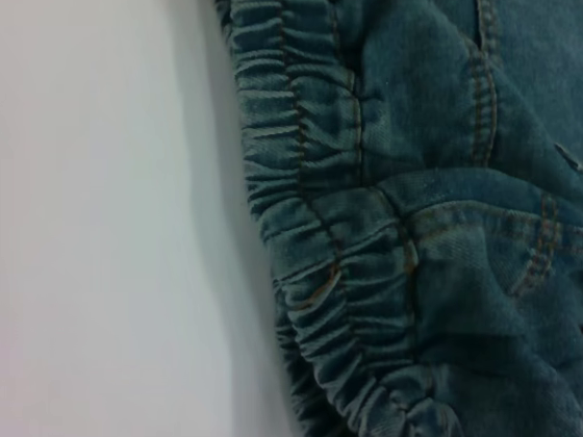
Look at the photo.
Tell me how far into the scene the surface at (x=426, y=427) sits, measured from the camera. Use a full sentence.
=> From the look of it, the surface at (x=426, y=427) is 20.0cm from the camera.
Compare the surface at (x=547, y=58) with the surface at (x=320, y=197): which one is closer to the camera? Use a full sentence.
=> For the surface at (x=547, y=58) versus the surface at (x=320, y=197), closer to the camera is the surface at (x=320, y=197).
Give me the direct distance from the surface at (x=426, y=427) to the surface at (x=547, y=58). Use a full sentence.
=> distance from the surface at (x=426, y=427) to the surface at (x=547, y=58) is roughly 17.0cm
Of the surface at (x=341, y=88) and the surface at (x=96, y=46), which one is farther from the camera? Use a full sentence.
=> Between the surface at (x=96, y=46) and the surface at (x=341, y=88), the greater distance from the camera belongs to the surface at (x=341, y=88).
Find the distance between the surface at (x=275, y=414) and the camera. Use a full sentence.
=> The z-distance from the camera to the surface at (x=275, y=414) is 20.0cm.
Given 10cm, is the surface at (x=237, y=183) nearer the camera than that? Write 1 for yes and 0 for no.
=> 0
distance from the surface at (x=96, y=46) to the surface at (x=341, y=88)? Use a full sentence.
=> Going straight from the surface at (x=96, y=46) to the surface at (x=341, y=88) covers 8.2cm.
